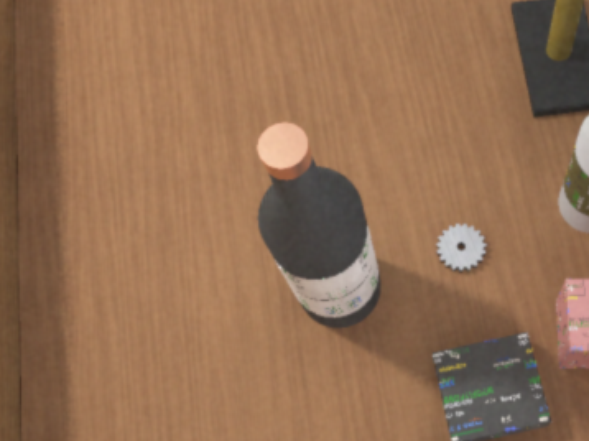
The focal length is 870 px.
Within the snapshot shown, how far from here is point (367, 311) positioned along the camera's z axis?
0.772m

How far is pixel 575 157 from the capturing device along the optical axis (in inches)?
27.06

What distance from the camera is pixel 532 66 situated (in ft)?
2.717

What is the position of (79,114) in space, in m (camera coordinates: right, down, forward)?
(-0.213, -0.107, 0.905)

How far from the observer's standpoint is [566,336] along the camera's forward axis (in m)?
0.690

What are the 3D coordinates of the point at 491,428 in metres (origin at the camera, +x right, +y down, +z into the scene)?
(0.161, 0.170, 0.702)

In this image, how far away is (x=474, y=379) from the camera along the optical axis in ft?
2.355

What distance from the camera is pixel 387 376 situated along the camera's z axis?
76.1 cm

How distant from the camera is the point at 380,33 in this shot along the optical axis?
885 mm

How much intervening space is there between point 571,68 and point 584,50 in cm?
2.5

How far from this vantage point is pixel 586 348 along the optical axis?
669 millimetres

